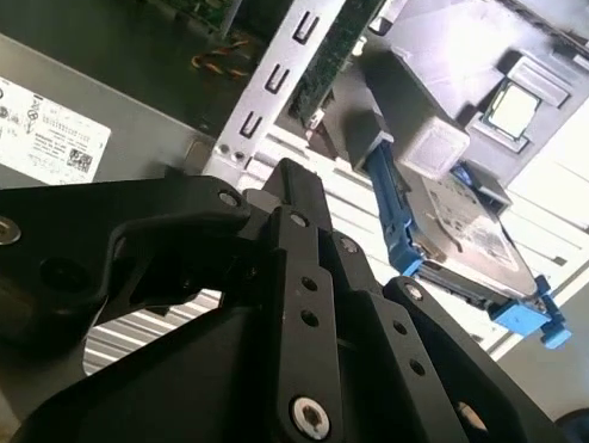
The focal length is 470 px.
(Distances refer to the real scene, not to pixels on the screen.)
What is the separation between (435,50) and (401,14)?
3.7 centimetres

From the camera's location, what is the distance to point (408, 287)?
0.118m

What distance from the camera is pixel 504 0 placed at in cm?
31.4

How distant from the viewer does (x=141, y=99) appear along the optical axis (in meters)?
0.203

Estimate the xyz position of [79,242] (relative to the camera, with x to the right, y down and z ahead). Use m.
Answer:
(-0.035, 0.004, 0.076)

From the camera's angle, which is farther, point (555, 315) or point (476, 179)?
point (476, 179)

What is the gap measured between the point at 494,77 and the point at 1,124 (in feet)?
1.051

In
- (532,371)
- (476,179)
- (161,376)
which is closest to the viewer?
(161,376)

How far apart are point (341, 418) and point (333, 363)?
1.0cm

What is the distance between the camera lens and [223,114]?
234 millimetres

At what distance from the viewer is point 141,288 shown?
10.0 cm

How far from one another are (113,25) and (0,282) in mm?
229

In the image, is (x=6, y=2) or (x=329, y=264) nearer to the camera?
(x=329, y=264)

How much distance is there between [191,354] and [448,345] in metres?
0.058

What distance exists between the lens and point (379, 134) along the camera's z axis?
332 mm

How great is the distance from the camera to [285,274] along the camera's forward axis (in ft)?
0.299

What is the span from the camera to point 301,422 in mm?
62

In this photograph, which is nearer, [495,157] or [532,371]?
[495,157]

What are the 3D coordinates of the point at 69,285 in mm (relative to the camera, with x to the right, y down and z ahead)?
(-34, 10, 70)

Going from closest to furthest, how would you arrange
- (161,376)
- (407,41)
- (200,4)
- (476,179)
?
(161,376)
(200,4)
(407,41)
(476,179)

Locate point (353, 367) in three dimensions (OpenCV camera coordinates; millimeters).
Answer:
(11, 27, 88)

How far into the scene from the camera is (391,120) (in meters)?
0.269

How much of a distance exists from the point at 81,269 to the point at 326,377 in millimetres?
41
